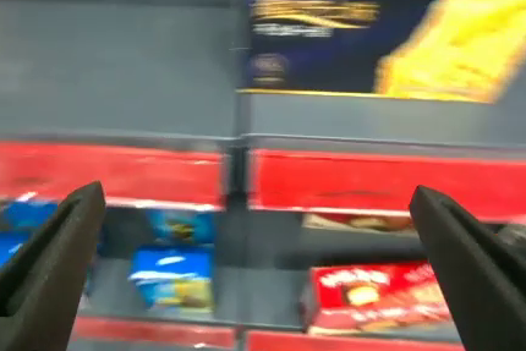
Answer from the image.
Prompt: how wide the dark blue cracker box at (173, 269) is (cm)? Answer in JSON.
Response: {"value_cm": 9.4}

Prompt: Need depth of the red snack box at (368, 296) from the camera. Report lengths in cm. Answer in JSON.
Response: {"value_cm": 45.7}

Prompt: Checking: how far is the dark blue cracker box at (173, 269) from my camera right now (cm)? Answer in JSON.
Response: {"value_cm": 46.0}

